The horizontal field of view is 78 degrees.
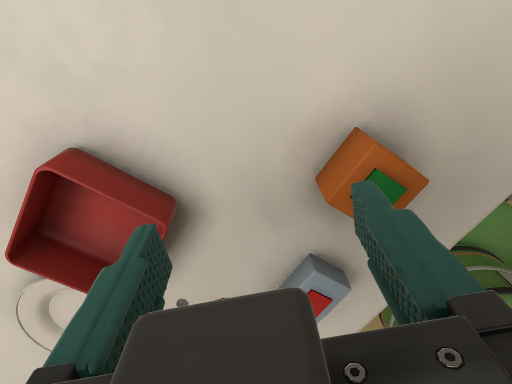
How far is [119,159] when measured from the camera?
0.26 metres

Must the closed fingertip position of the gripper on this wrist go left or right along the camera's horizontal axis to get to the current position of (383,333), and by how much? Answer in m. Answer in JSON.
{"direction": "right", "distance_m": 0.027}

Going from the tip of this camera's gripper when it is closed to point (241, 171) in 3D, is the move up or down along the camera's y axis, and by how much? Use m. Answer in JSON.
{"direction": "up", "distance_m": 0.035}

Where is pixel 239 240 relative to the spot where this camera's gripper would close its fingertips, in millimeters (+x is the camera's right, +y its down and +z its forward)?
(-16, 29, 146)

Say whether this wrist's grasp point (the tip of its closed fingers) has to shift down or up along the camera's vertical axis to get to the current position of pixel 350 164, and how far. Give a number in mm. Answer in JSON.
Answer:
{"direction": "up", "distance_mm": 37}

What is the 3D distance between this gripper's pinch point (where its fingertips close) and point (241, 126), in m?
0.12

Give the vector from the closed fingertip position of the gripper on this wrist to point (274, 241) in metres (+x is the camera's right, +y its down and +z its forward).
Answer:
(0.018, 0.030, 0.148)

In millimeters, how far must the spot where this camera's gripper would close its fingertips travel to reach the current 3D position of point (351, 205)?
107

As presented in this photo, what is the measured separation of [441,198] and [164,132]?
25.0 centimetres

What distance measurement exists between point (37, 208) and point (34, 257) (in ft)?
0.14

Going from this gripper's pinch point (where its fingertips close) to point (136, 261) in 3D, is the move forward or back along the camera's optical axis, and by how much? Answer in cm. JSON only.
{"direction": "back", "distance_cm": 2.9}

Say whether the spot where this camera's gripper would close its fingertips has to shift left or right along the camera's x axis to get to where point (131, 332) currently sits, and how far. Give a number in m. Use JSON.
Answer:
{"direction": "left", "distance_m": 0.021}

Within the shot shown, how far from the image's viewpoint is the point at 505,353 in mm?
68

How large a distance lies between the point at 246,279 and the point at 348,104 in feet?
0.64

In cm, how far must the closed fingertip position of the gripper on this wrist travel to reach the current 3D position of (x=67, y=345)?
8.9

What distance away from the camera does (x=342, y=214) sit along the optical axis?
29.3cm

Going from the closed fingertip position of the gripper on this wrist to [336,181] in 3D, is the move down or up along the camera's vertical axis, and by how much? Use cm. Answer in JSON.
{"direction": "up", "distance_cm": 2.5}

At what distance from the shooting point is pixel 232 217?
292 mm

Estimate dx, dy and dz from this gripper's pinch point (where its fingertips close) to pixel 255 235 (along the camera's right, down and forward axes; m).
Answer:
(-0.001, 0.024, 0.144)

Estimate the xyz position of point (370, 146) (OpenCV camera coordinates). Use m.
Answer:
(0.079, -0.031, 0.219)
